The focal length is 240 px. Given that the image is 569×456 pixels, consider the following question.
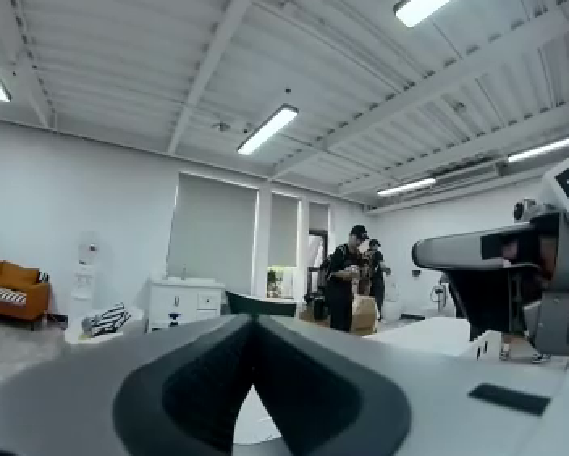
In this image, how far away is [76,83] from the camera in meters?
1.821

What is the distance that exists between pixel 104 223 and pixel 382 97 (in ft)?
12.803

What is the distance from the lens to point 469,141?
10.112ft

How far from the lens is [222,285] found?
3338mm

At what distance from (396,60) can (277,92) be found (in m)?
1.222

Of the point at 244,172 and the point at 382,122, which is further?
the point at 244,172

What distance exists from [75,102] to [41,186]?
4.243 ft

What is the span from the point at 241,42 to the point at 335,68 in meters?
0.894

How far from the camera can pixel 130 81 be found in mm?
1975

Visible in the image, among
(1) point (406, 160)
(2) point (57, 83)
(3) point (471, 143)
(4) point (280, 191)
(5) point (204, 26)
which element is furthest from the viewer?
(4) point (280, 191)

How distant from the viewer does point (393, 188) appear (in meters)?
4.443

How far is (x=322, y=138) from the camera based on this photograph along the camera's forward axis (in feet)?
10.758

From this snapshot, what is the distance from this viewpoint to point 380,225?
5734 mm

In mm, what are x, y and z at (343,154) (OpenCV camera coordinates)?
(957, -1155, 3757)

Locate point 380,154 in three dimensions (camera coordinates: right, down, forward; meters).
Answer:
(1.559, -1.146, 3.715)

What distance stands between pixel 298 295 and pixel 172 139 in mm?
3564

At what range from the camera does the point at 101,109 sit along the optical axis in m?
2.356

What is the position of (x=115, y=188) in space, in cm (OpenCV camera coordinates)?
(-244.5, -54.0, 299.8)

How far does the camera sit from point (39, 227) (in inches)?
91.82

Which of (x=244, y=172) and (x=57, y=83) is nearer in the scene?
(x=57, y=83)

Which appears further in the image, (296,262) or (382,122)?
(296,262)

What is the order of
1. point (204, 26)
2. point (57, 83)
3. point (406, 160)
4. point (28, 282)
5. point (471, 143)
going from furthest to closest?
point (406, 160)
point (471, 143)
point (28, 282)
point (57, 83)
point (204, 26)

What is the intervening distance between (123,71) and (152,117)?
85.6 cm
